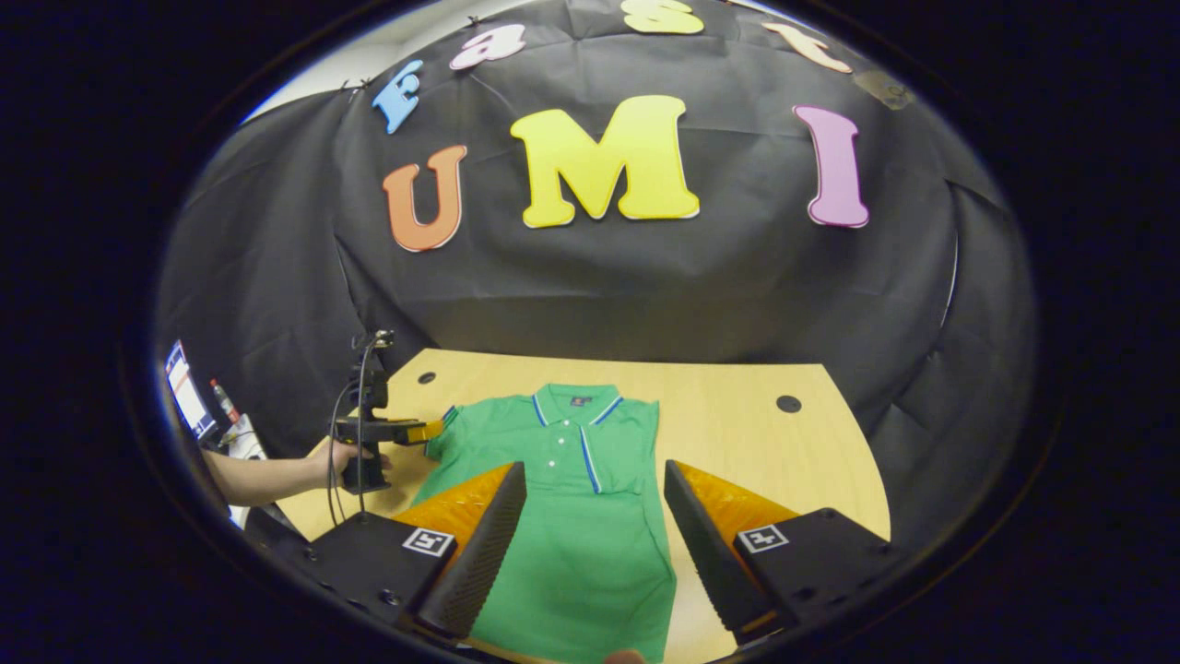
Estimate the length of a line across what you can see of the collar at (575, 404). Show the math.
Physical span ≈ 16.4 cm
Opposite edges: (533, 404), (618, 404)
Span in the image = 618 − 533 = 85 px
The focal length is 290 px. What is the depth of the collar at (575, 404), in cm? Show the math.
Depth = focal length × physical span / span in the image = 290 × 16.4 / 85 = 56.0 cm
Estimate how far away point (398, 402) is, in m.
0.58
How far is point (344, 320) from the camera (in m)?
0.69
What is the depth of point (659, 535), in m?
0.29
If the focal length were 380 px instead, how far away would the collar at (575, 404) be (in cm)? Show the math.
Depth = focal length × physical span / span in the image = 380 × 16.4 / 85 = 73.3 cm
